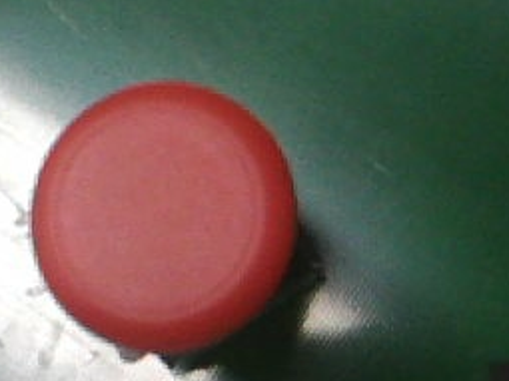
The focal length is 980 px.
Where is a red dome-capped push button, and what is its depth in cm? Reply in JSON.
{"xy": [164, 196], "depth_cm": 12.8}
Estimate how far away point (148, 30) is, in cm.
22.0
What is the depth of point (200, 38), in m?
0.218
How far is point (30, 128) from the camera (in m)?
0.219
